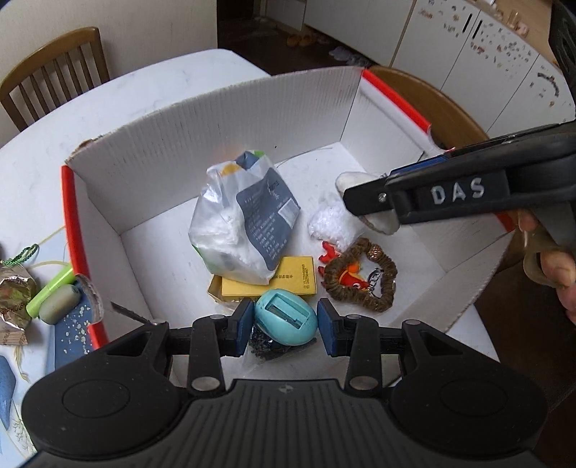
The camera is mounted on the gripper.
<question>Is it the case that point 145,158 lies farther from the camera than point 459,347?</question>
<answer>yes</answer>
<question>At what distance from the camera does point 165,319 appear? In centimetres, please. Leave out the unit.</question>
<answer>20.3</answer>
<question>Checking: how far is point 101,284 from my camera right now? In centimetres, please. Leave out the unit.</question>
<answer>12.7</answer>
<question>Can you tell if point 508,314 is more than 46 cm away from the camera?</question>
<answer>yes</answer>
